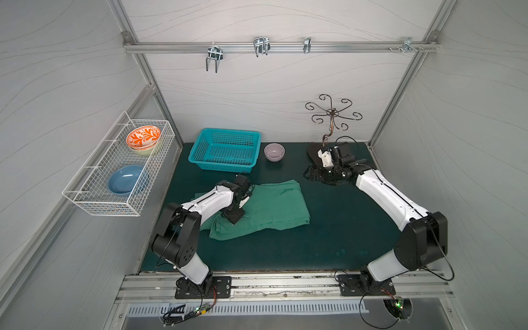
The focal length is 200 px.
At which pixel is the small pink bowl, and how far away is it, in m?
(274, 152), 1.145 m
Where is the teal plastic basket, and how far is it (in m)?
(240, 148), 1.201 m
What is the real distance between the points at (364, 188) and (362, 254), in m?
0.40
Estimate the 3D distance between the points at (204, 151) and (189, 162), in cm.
15.8
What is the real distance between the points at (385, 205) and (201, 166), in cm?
86.4
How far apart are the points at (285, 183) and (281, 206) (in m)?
0.13
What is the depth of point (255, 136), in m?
1.15
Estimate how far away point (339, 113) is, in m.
0.92
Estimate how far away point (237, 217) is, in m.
0.81
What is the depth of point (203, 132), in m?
1.16
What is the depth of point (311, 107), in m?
0.92
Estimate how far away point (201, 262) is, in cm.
61.0
